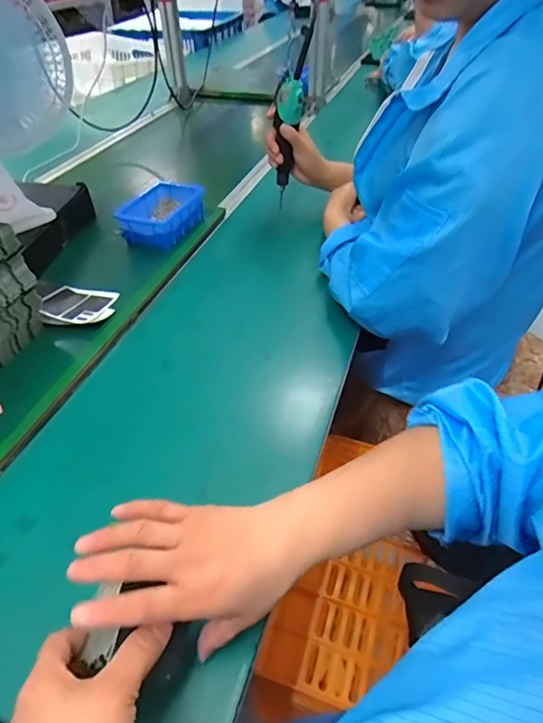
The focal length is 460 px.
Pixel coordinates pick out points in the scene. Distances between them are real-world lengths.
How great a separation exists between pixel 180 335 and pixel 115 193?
0.86 metres

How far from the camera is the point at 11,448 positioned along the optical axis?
0.48 meters

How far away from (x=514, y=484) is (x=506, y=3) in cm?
45.6

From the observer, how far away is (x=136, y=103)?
148.0cm

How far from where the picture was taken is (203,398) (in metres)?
0.60

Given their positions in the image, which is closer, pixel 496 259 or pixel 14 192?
pixel 496 259

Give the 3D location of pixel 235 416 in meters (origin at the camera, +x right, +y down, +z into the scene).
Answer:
(-0.047, 0.072, 0.605)

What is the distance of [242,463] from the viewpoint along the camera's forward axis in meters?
0.57

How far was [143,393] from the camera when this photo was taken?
1.852 feet

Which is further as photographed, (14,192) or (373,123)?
(14,192)

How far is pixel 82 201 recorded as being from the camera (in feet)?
2.63

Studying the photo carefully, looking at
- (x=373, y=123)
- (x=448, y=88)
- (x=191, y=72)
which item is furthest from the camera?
(x=191, y=72)

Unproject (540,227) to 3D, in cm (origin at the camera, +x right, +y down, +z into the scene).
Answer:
(31.7, -15.7, 54.6)

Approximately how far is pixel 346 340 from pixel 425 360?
0.522 feet

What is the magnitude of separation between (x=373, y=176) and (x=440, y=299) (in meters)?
0.20

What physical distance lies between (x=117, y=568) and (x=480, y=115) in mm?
506

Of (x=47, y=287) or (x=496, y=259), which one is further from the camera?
(x=47, y=287)

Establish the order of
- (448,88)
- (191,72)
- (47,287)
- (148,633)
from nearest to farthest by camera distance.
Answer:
(148,633)
(448,88)
(47,287)
(191,72)

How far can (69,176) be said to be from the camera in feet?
4.14

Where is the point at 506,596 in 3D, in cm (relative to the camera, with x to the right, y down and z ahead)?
(12.9, 12.9, 25.5)

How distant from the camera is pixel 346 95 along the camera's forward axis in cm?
128.8

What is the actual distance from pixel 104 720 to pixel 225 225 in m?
0.74

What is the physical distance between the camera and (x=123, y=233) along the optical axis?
77.0 cm
